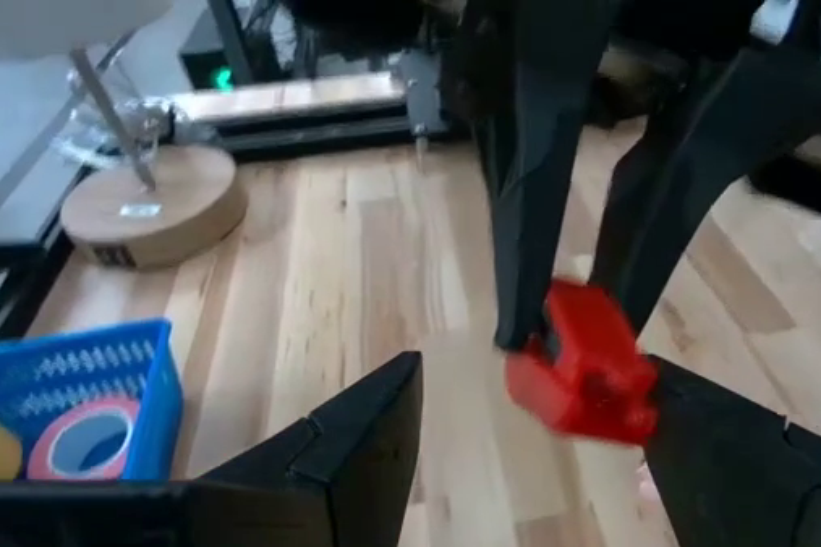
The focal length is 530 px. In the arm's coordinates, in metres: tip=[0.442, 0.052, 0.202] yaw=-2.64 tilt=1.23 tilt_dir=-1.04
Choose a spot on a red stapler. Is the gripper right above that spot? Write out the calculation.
Red stapler: pixel (587, 364)
Where the gripper would land: (531, 386)
Gap right in the picture ≈ 0.010 m
Gap up in the picture ≈ -0.007 m (measured parallel to the ground, though from here the point appears above the landing spot)
Picture right, in the arm's axes = (cos(yaw), sin(yaw)) = (cos(-2.64), sin(-2.64)) = (-0.877, -0.481)
Picture up, in the arm's axes = (-sin(yaw), cos(yaw)) = (0.481, -0.877)
Move = gap right × picture right + gap up × picture up = 0.010 × (-0.877, -0.481) + (-0.007) × (0.481, -0.877) = (-0.012, 0.001) m
Target = tip + move = (0.442, 0.052) + (-0.012, 0.001) = (0.430, 0.053) m
Length of the move = √((-0.012)² + 0.001²) = 0.012 m
Lined up (within 0.02 m)? 0.012 < 0.02, so yes
